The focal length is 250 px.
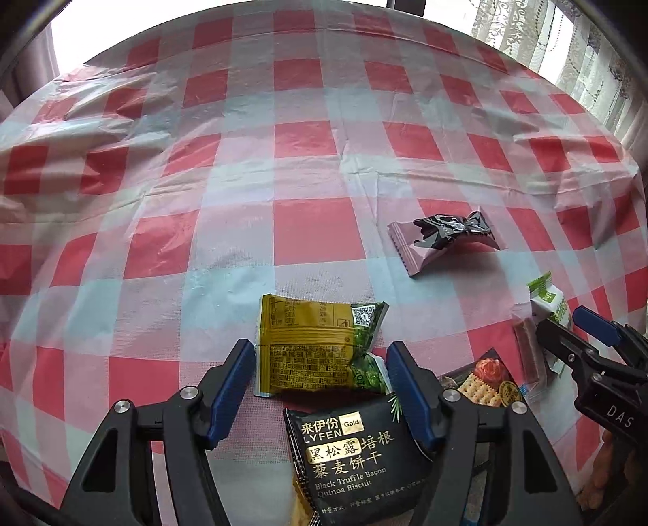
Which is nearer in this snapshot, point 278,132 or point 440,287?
point 440,287

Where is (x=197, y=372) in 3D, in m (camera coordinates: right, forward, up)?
(-0.065, 0.114, -0.049)

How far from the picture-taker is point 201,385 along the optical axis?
78 millimetres

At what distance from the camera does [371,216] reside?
0.555 feet

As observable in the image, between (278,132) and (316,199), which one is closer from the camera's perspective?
(316,199)

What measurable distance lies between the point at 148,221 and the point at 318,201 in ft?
0.44

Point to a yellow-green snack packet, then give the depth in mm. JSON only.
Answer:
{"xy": [316, 348], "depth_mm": 109}

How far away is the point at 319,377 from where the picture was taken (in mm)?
106

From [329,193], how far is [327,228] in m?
0.03

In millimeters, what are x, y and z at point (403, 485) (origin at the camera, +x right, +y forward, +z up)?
(33, 69, -80)

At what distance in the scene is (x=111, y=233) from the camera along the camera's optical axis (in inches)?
6.05

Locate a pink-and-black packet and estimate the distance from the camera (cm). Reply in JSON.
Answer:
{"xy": [446, 238], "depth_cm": 13.9}

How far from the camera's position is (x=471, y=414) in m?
0.06

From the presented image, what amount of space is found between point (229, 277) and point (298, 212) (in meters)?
0.07

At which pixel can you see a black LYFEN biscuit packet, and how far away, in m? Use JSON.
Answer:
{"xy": [357, 457], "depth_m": 0.079}

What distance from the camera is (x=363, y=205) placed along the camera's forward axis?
6.84 inches

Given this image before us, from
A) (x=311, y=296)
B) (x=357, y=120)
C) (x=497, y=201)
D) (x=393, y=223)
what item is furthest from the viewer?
(x=357, y=120)

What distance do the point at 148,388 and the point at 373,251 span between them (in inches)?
6.28

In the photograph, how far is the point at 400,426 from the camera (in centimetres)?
8.9

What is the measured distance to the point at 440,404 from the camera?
2.73 inches
